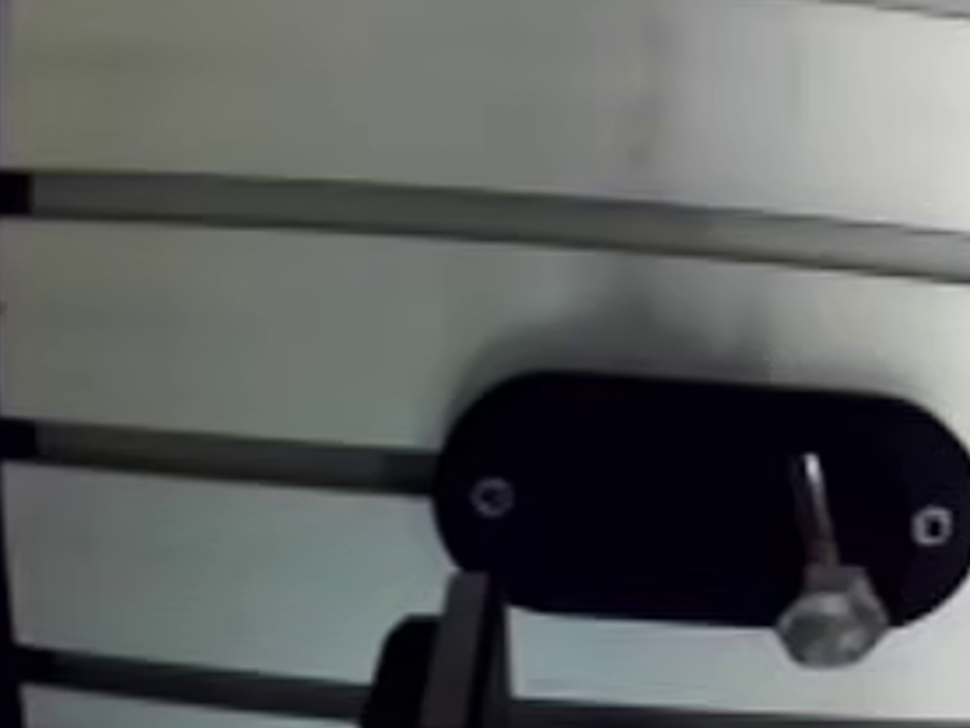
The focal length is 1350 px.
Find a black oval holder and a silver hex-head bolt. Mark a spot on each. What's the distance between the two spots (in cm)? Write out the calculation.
Black oval holder: at (632, 502), depth ~ 23.8 cm
Silver hex-head bolt: at (824, 561), depth ~ 21.7 cm
Difference across the image ~ 3.2 cm
Depth difference = 23.8 - 21.7 = 2.1 cm
Total distance = sqrt(difference across the image**2 + depth difference**2) = sqrt(3.2**2 + 2.1**2) = 3.8 cm
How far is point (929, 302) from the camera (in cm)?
24.6
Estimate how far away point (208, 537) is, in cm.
25.8
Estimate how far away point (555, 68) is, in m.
0.235
